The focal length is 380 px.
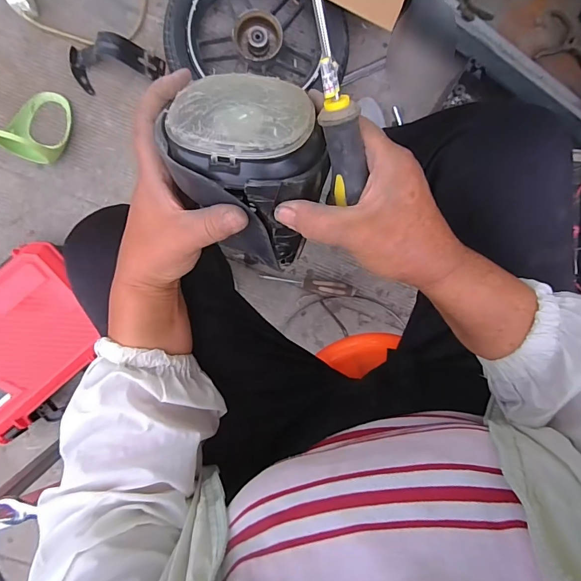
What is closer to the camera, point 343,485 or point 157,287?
point 343,485

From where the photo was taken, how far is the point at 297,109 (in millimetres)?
244

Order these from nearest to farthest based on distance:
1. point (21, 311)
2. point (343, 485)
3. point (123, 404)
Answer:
point (343, 485) < point (123, 404) < point (21, 311)

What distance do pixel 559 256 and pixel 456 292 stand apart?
0.204 m

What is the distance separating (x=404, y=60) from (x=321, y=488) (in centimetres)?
84.8

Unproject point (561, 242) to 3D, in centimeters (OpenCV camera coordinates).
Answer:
(27.6, -4.9, 37.5)

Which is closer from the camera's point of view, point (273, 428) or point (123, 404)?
point (123, 404)

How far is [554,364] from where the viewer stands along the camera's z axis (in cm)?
24.7

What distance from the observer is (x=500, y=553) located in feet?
0.608

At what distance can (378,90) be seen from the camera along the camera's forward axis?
0.827 meters

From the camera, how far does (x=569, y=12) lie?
29.22 inches

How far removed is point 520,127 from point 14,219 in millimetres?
967

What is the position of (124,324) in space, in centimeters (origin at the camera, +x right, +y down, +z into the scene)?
(-12.9, 2.7, 30.3)

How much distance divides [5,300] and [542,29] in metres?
1.189

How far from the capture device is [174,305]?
0.321 m

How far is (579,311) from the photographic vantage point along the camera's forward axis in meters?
0.251

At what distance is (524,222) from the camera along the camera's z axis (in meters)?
0.382

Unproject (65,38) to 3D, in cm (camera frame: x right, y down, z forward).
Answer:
(-45.9, -51.6, 78.9)

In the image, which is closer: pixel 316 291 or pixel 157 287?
pixel 157 287

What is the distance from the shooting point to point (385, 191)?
24.4cm

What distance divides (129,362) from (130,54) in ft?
2.299

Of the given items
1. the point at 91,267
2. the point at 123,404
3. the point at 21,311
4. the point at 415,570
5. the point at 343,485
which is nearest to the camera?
the point at 415,570

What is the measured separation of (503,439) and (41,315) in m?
0.829
